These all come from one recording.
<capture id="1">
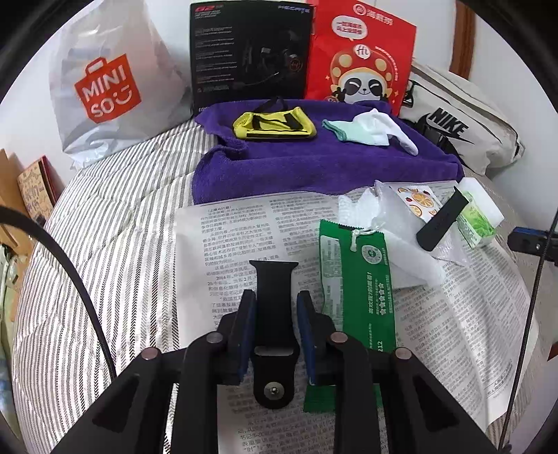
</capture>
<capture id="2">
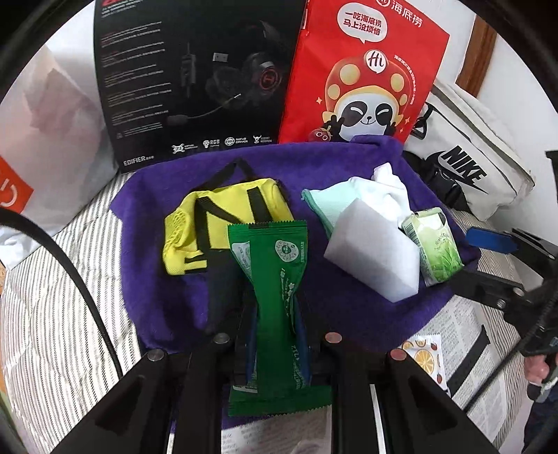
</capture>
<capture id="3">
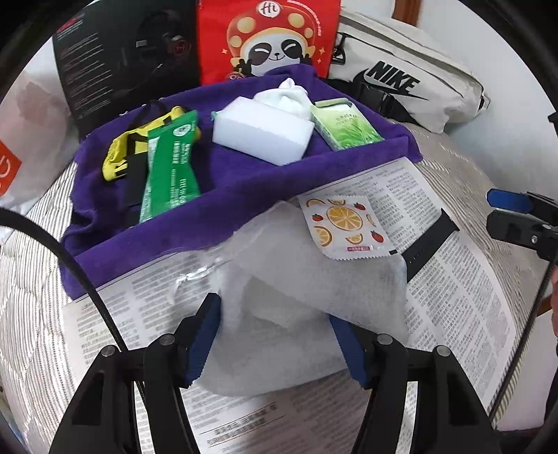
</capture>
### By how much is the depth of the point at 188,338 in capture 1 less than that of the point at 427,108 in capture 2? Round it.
13 cm

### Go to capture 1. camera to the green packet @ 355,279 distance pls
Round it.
12 cm

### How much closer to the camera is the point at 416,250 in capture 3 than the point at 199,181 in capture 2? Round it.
3 cm

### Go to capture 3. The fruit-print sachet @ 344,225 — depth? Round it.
14 cm

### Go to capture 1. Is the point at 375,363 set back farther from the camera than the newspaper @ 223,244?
no

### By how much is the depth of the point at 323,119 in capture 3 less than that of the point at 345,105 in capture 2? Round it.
3 cm

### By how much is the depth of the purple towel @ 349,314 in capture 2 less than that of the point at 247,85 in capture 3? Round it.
9 cm

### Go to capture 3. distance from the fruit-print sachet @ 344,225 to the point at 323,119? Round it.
12 cm

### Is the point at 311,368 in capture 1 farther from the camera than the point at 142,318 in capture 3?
no

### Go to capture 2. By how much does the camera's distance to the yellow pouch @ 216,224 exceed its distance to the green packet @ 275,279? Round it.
5 cm

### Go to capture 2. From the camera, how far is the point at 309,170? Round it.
23 cm

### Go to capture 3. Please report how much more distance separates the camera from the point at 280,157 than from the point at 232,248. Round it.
3 cm

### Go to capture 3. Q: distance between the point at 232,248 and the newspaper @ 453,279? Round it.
19 cm

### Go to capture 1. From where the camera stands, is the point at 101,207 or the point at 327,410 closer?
the point at 327,410

